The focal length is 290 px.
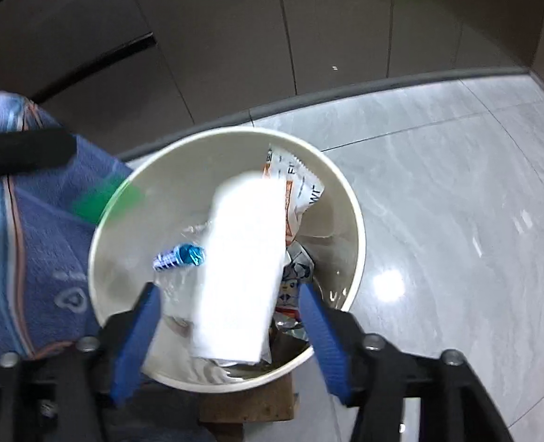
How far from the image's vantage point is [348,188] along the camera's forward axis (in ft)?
0.61

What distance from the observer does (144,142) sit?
34.01 inches

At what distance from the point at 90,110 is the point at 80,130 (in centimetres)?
9.2

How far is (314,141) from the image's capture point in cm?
84.2

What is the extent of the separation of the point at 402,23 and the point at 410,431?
42.45 inches

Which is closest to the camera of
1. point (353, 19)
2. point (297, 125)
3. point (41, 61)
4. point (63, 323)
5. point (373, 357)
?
point (373, 357)

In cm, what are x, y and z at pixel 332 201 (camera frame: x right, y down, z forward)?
(4.4, -1.4, 20.8)

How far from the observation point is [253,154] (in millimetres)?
242

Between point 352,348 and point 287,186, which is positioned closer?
point 352,348

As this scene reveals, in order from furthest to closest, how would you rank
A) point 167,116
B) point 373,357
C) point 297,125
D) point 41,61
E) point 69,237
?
1. point 297,125
2. point 167,116
3. point 41,61
4. point 69,237
5. point 373,357

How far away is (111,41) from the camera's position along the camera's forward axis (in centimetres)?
53.7

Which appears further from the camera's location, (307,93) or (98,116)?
(307,93)

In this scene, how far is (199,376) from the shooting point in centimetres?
17.3

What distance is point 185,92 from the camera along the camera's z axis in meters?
0.75

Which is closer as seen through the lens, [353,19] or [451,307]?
[451,307]

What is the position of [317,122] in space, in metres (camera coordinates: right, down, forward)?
(0.149, -0.311, 0.878)

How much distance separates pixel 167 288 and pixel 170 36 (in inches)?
25.24

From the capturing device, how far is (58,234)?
202 mm

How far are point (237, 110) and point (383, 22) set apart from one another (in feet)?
1.81

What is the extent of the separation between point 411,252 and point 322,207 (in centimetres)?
52.5

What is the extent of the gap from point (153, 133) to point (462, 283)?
988mm

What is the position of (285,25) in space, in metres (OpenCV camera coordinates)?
(0.053, -0.517, 0.641)

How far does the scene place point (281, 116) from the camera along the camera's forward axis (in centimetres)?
91.2
